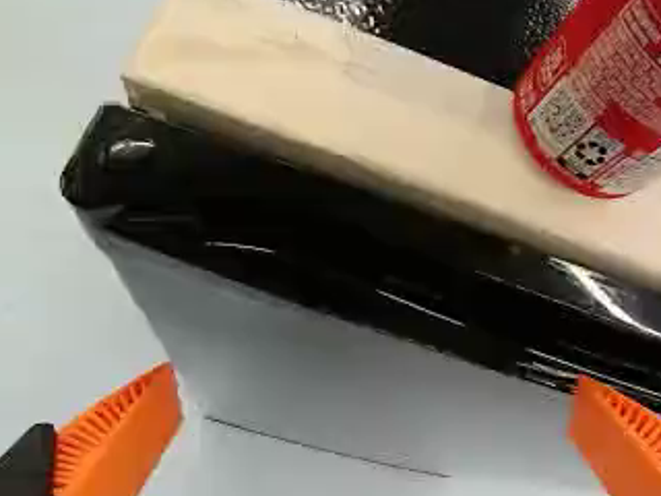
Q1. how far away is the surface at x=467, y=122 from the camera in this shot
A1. In camera coordinates, the surface at x=467, y=122 has a depth of 17.8 cm.

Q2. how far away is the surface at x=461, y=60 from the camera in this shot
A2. In camera coordinates, the surface at x=461, y=60 has a depth of 19.3 cm.

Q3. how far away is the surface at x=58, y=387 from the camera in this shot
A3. In camera coordinates, the surface at x=58, y=387 has a depth of 81.9 cm.

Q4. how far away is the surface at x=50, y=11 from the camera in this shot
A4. In camera coordinates, the surface at x=50, y=11 has a depth of 108.8 cm.

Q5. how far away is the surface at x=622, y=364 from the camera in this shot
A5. In camera coordinates, the surface at x=622, y=364 has a depth of 17.0 cm.

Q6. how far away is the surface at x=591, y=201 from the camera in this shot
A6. In camera coordinates, the surface at x=591, y=201 has a depth of 17.1 cm.

